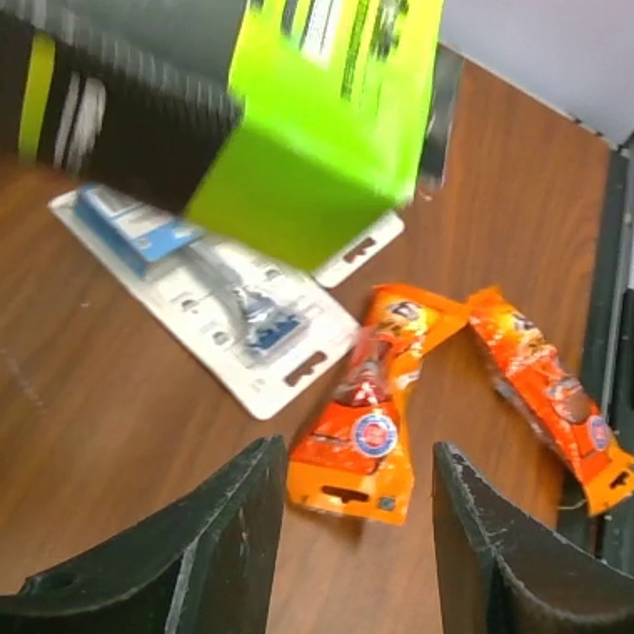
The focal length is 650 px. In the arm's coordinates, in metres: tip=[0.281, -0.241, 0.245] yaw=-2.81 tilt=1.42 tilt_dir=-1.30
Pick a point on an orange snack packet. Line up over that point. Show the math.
Orange snack packet: at (351, 467)
Where the gripper would land: (218, 622)
Offset right in the image ≈ 0.061 m
Offset up in the image ≈ 0.083 m
Image right, in the arm's axes = (cos(yaw), sin(yaw)) = (cos(-2.81), sin(-2.81)) = (-0.946, -0.326)
Image up, in the arm's axes = (-sin(yaw), cos(yaw)) = (0.326, -0.946)
Move = offset right × image right + offset up × image up = 0.061 × (-0.946, -0.326) + 0.083 × (0.326, -0.946) = (-0.031, -0.098) m
Target = tip + move = (0.281, -0.241) + (-0.031, -0.098) = (0.250, -0.339) m
Length of the move = √((-0.031)² + (-0.098)²) = 0.103 m
Lined up already (within 0.02 m)? 0.103 ≥ 0.02, so no
